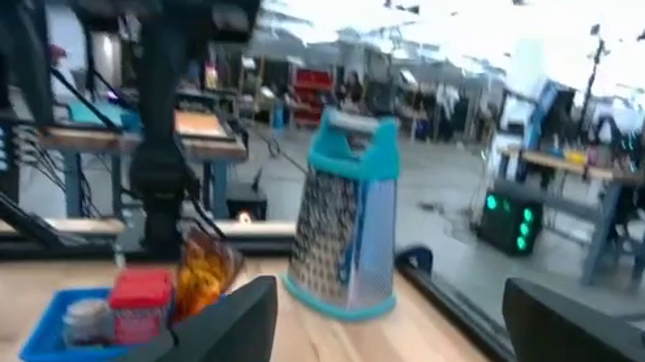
For alignment with the box grater, the direction of travel is left.
The estimated depth of the box grater from the camera is 51.5 centimeters.
